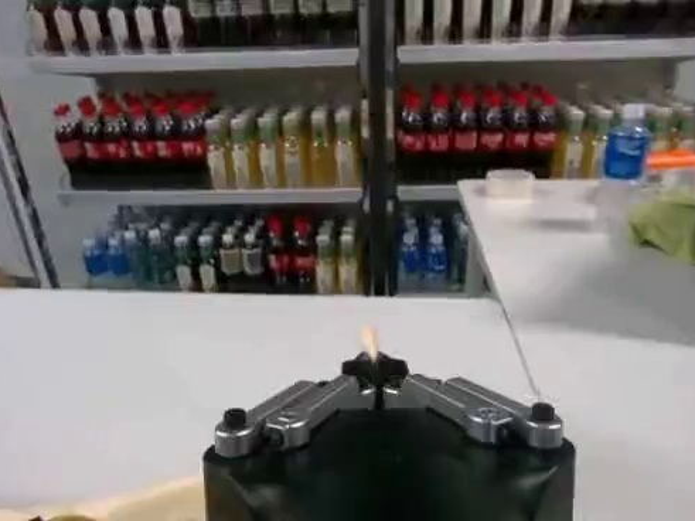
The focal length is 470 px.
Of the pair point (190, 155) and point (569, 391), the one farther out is point (190, 155).
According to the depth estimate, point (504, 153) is 1.28 metres from the camera.
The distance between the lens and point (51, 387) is 0.46 metres.
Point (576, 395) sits 0.42 metres from the camera.
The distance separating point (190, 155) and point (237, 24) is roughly 0.37 metres.
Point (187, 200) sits 1.36 metres from the camera.
